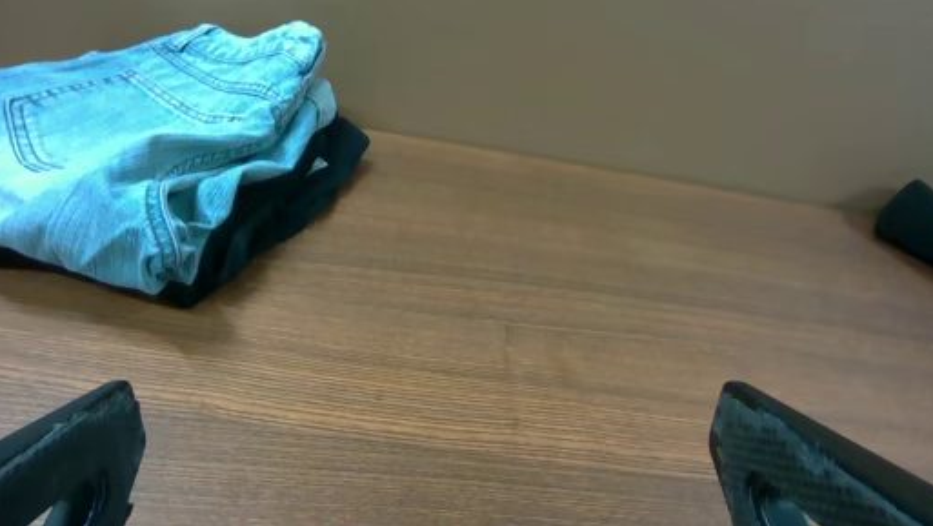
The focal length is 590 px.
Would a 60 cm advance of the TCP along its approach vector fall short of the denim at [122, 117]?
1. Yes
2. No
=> 2.
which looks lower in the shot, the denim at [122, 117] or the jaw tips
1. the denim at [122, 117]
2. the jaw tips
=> 2.
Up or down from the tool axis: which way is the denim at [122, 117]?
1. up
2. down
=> 2.
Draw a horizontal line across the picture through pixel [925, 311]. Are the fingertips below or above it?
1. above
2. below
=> 2.
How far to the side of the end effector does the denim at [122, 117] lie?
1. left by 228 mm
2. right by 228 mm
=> 1.
